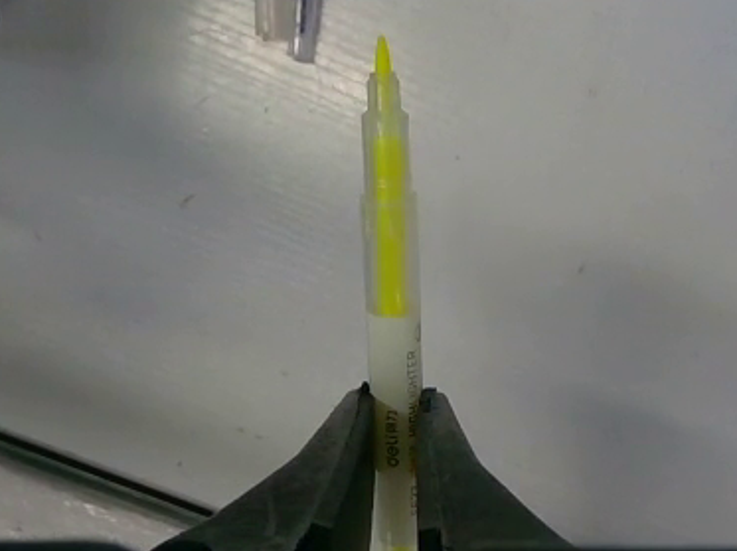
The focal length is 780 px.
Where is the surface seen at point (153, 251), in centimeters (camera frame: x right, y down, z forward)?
(-7.9, -0.8, 29.3)

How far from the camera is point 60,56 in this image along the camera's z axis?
288 millimetres

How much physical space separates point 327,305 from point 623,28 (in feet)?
0.469

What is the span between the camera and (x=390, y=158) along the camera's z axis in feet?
0.435

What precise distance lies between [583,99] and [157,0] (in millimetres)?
154

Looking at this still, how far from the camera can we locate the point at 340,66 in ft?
0.910

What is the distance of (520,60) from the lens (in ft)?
0.888

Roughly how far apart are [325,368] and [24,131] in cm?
13.9

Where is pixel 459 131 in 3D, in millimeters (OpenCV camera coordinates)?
(32, -51, 276)

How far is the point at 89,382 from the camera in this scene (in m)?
0.301

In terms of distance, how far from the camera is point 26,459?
30.7cm

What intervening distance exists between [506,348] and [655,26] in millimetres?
124

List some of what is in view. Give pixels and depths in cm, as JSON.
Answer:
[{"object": "thin yellow pen", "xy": [392, 222], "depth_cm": 13.2}]

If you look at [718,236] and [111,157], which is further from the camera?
[111,157]

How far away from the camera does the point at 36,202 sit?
0.968ft

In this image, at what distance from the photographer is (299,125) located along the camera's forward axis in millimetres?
281

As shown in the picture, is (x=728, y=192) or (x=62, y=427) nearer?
(x=728, y=192)
